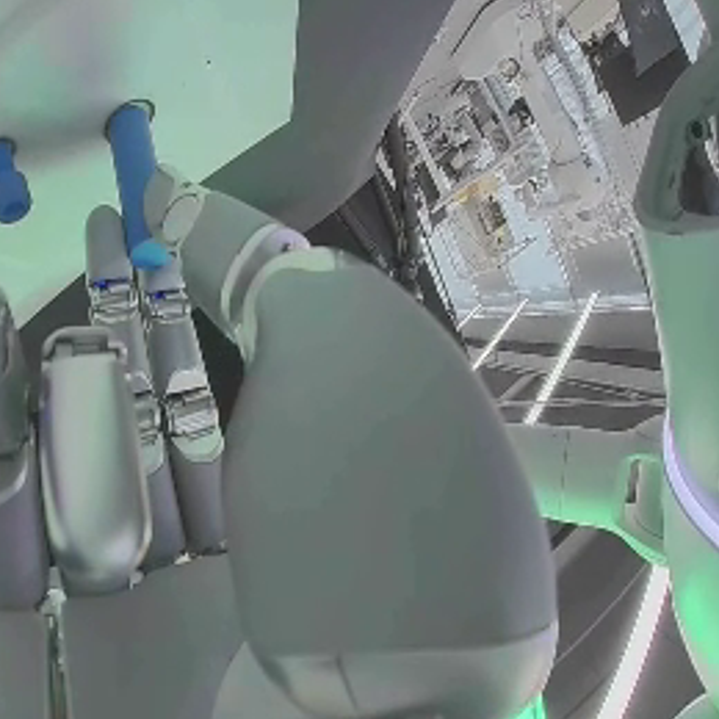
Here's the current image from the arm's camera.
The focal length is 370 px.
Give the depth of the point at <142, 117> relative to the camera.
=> roughly 4.2 inches
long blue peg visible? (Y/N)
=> Y
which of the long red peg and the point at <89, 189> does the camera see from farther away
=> not in frame
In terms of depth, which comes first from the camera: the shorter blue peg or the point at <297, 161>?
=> the shorter blue peg
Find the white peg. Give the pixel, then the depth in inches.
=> no white peg in this image
